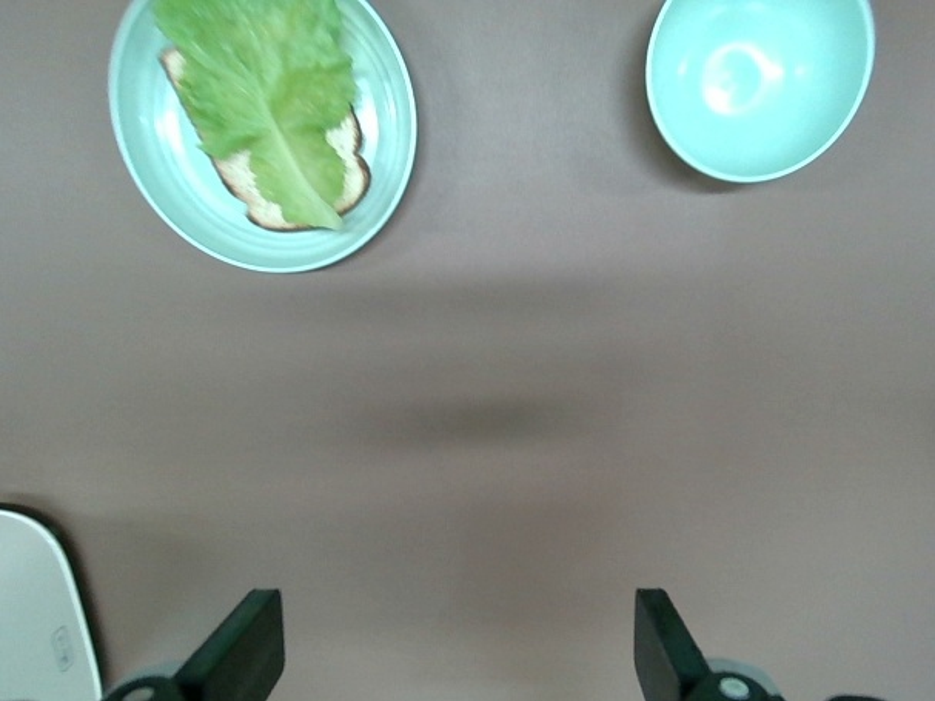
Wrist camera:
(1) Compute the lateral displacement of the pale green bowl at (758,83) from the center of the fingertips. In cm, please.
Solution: 18.5cm right
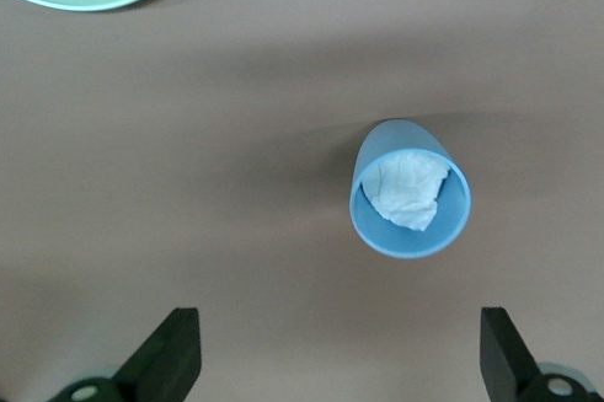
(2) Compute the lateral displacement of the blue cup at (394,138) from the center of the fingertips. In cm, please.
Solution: 2.6cm right
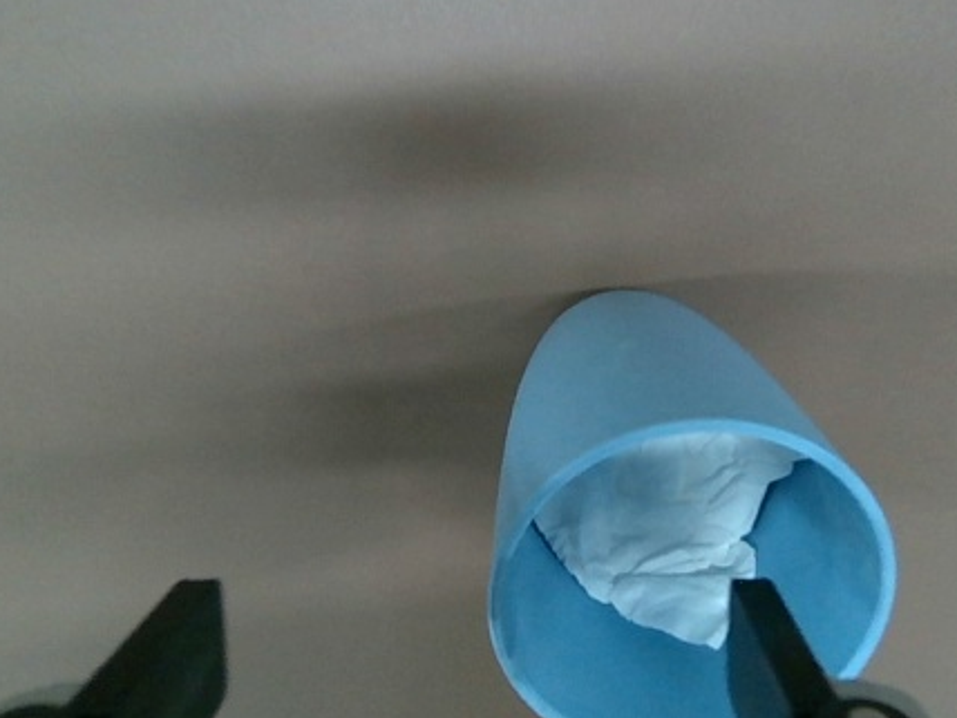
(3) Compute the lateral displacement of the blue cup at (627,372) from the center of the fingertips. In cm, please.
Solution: 3.0cm right
